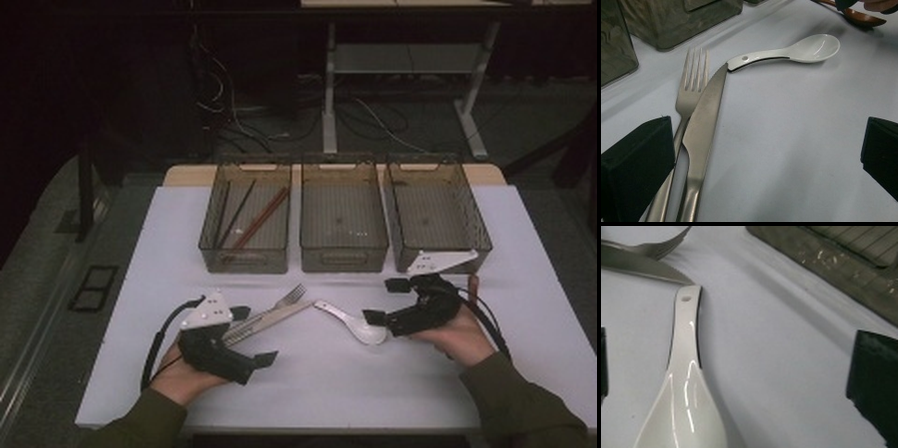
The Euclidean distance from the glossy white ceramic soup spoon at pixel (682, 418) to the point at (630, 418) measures 3cm.
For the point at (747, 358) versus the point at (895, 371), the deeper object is the point at (747, 358).
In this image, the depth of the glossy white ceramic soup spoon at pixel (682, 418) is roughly 15cm.
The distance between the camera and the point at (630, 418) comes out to 16cm.
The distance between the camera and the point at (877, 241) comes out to 15cm.
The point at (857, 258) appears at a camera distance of 17cm.
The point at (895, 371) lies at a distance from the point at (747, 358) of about 10cm.
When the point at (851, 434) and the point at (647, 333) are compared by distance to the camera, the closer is the point at (851, 434).
